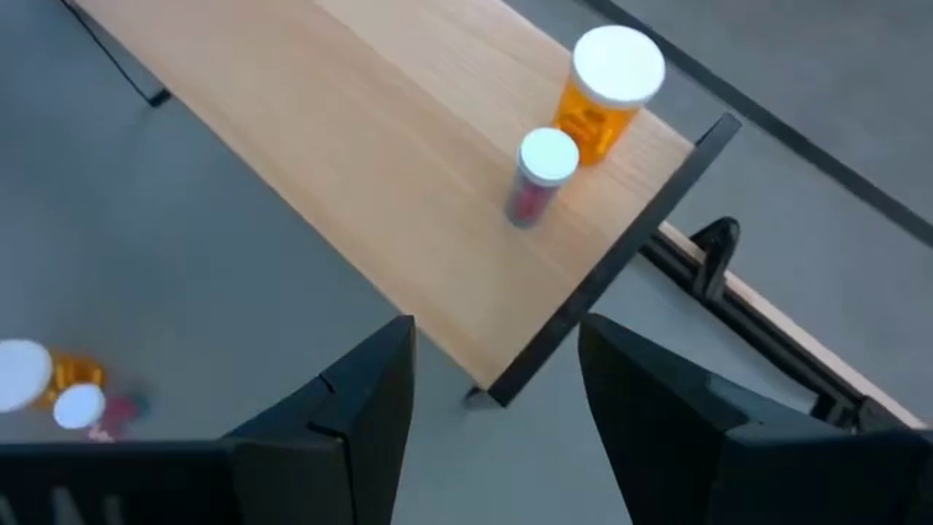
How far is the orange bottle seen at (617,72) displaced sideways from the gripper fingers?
Right 6.2 cm

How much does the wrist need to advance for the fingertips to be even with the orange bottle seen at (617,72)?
14.2 cm

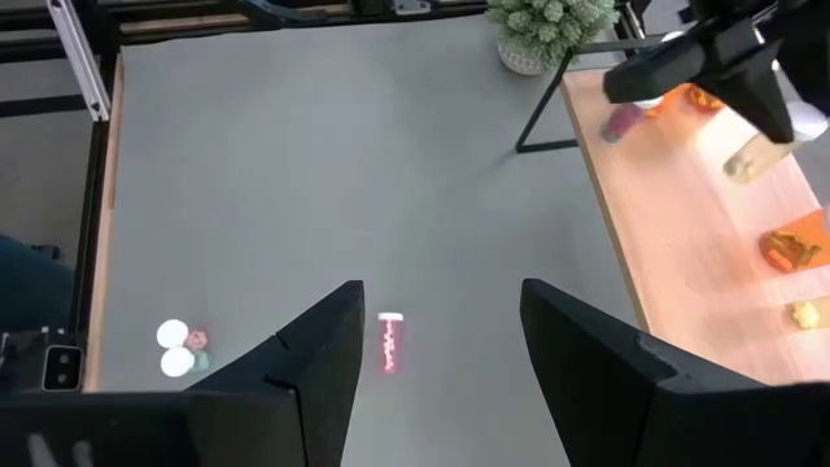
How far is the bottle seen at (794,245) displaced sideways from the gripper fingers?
Right 29.8 cm

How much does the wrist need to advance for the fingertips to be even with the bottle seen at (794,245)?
21.7 cm

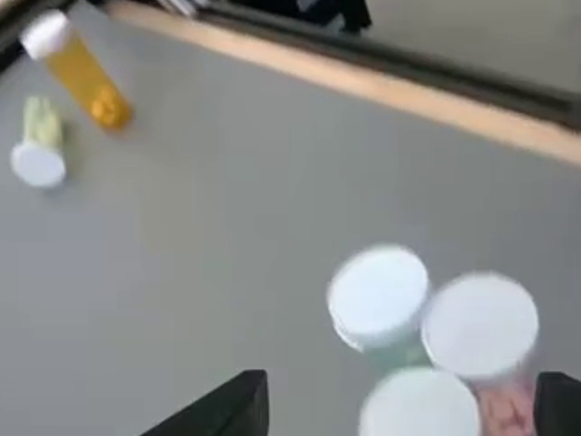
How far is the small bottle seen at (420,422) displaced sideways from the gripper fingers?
Right 0.4 cm

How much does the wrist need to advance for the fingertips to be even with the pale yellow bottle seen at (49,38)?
22.3 cm

